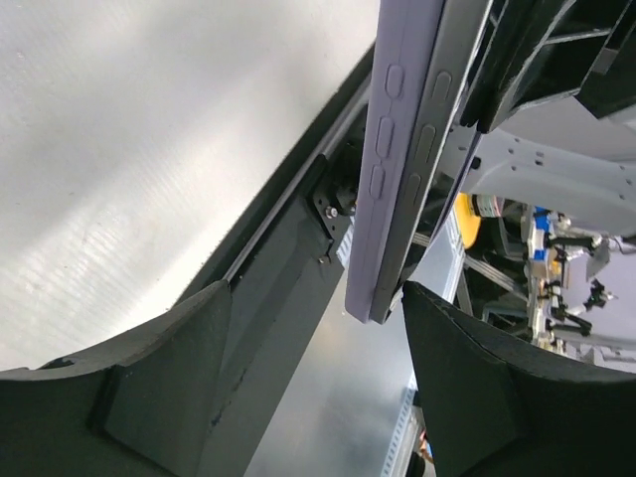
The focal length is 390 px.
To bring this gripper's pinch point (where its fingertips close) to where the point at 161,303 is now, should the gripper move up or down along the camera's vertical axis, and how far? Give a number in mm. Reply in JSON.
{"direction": "down", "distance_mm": 25}

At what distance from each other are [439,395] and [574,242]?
2596 millimetres

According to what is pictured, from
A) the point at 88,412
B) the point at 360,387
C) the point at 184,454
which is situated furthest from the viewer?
the point at 360,387

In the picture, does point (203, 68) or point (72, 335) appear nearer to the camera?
point (72, 335)

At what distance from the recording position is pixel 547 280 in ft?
10.298

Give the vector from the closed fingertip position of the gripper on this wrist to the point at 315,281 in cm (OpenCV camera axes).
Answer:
(-0.4, 2.4, 28.4)

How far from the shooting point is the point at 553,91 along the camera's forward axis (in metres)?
0.159

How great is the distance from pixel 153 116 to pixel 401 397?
60.7 cm

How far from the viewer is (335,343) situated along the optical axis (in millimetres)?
480

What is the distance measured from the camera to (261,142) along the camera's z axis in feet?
1.173

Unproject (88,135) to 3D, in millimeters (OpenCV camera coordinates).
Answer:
(-138, -65, 230)

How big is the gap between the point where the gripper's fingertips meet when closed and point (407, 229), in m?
0.055

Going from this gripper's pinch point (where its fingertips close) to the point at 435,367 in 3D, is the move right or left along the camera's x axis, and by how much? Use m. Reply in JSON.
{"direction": "right", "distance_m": 0.034}

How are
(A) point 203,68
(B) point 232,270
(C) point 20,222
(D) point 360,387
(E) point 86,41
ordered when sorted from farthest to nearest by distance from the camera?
(D) point 360,387
(B) point 232,270
(A) point 203,68
(E) point 86,41
(C) point 20,222

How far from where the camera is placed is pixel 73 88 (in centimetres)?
22.1

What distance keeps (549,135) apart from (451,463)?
25.16 inches

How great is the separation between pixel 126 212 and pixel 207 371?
172 mm

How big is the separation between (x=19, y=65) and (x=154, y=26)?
93mm

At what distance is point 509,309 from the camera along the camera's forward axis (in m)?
3.858

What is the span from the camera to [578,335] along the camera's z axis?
114.99 inches

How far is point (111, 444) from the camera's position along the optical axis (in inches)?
2.65

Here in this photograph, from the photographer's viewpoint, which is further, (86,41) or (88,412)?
(86,41)

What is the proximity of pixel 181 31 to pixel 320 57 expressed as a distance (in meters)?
0.187

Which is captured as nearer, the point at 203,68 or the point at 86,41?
the point at 86,41

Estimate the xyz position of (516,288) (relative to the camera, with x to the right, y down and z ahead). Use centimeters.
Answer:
(153.7, 34.5, 304.4)

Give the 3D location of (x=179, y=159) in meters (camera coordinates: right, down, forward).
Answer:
(-0.103, -0.062, 0.284)

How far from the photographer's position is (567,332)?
294.6 cm
